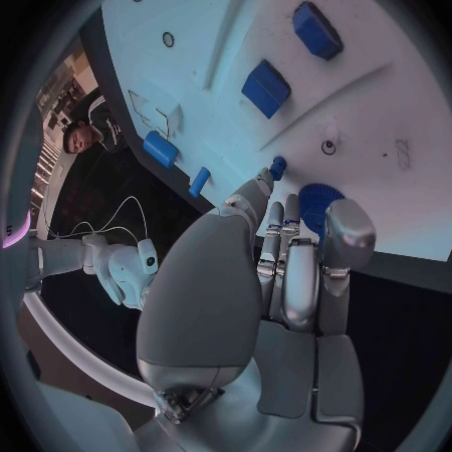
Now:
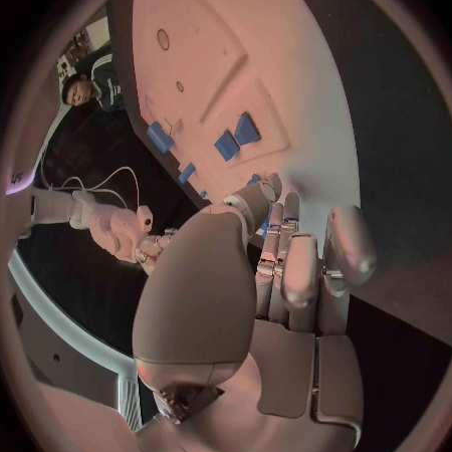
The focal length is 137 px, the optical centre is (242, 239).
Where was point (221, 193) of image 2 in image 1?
hidden
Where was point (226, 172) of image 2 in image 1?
[254, 160]
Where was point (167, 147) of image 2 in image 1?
[170, 158]
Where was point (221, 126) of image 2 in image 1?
[247, 64]
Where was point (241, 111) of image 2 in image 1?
[290, 11]
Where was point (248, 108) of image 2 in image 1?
[305, 0]
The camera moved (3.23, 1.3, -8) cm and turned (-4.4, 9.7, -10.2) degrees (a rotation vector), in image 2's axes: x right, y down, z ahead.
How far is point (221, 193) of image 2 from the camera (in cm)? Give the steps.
Match in image 1: hidden, so can't triangulate
Depth ≈ 28.3 cm
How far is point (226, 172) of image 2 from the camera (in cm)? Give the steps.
Match in image 1: (254, 160)
Lens distortion: too large to triangulate
Depth ≈ 21.3 cm
